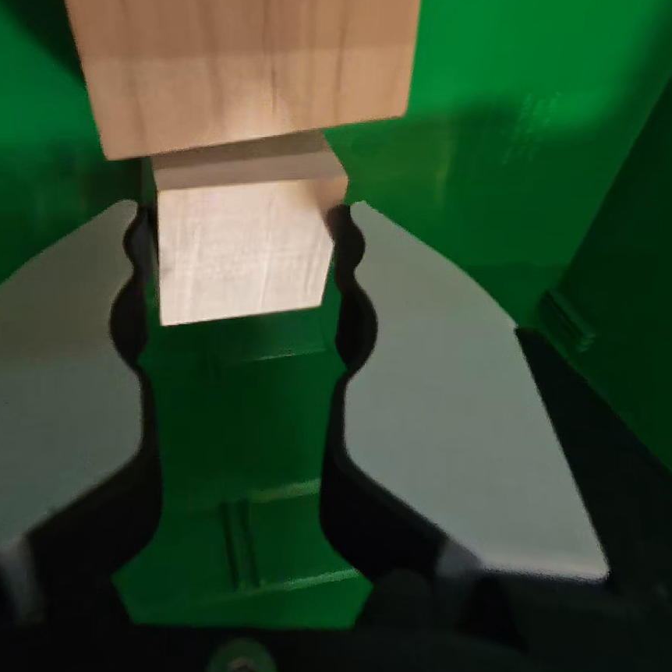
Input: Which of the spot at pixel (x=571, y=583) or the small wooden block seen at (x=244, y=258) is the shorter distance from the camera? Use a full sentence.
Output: Of the spot at pixel (x=571, y=583) and the small wooden block seen at (x=244, y=258), the lower depth value goes to the spot at pixel (x=571, y=583).
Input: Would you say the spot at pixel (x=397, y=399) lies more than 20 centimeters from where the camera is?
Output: No.
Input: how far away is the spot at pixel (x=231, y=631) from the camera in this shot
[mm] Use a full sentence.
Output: The z-distance from the camera to the spot at pixel (x=231, y=631) is 58 millimeters.
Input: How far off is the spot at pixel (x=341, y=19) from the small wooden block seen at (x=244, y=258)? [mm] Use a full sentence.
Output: From the small wooden block seen at (x=244, y=258) to the spot at pixel (x=341, y=19) it is 57 millimeters.
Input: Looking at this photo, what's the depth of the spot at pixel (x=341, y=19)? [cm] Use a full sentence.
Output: From the viewpoint of this photo, the spot at pixel (x=341, y=19) is 8.7 centimeters away.
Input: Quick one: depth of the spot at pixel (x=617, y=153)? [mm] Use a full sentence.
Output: Seen from the camera, the spot at pixel (x=617, y=153) lies at a depth of 202 millimeters.
